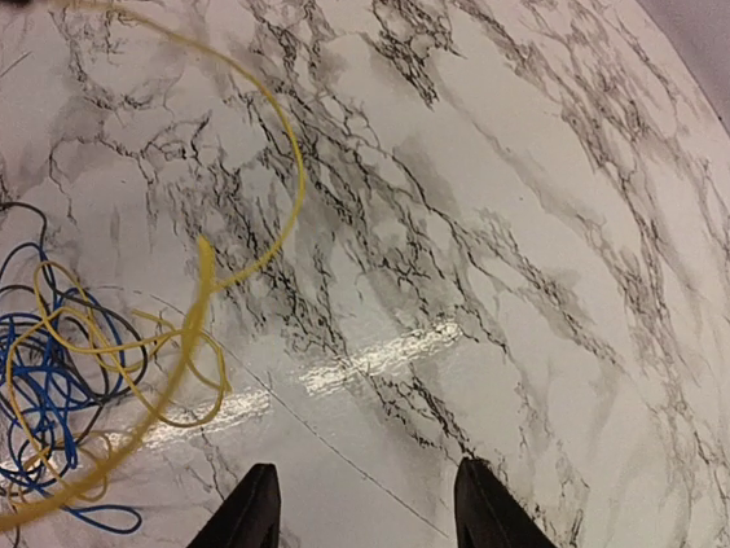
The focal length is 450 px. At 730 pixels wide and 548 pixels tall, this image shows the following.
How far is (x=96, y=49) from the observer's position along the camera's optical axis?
23.5 cm

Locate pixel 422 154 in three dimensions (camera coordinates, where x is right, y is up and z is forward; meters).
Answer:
(0.033, 0.068, 0.249)

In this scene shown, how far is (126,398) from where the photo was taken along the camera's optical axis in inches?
7.32

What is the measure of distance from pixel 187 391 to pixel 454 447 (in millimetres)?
131

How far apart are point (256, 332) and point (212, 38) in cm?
19.1

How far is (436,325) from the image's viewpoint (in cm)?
22.2

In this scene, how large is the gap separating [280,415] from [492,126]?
0.209 m

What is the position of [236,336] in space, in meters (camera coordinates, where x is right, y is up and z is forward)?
(-0.061, -0.030, 0.204)

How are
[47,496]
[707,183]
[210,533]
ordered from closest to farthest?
[210,533] < [47,496] < [707,183]

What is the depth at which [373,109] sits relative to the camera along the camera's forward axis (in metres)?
0.252

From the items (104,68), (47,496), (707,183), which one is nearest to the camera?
(47,496)

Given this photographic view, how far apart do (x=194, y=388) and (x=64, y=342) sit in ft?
0.222

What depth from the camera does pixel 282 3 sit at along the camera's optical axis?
0.877 feet

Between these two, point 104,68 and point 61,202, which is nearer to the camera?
point 61,202

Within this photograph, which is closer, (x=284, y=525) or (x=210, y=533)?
(x=210, y=533)

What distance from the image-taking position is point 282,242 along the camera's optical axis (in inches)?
8.67

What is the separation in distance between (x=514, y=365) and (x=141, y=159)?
0.230 m

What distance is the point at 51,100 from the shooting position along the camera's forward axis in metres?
0.220

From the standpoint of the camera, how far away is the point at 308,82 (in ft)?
0.821

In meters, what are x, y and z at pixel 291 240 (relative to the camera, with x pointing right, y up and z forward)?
(-0.037, 0.017, 0.222)

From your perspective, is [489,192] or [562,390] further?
[489,192]

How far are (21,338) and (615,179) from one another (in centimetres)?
37.3

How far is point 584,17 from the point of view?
32.5 cm
